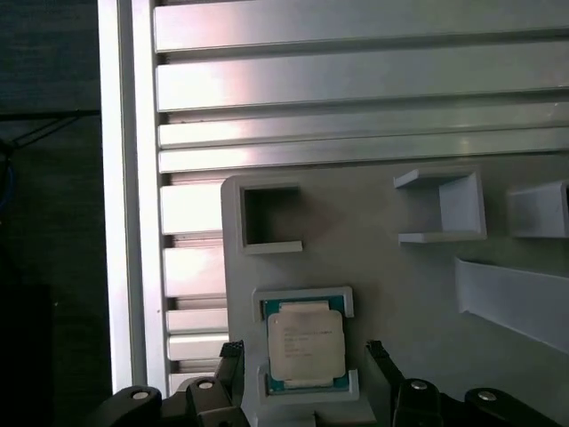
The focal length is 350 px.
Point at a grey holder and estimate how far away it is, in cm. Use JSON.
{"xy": [457, 184], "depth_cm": 19.3}
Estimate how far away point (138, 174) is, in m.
0.230
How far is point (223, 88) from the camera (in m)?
0.229
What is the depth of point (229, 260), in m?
0.219
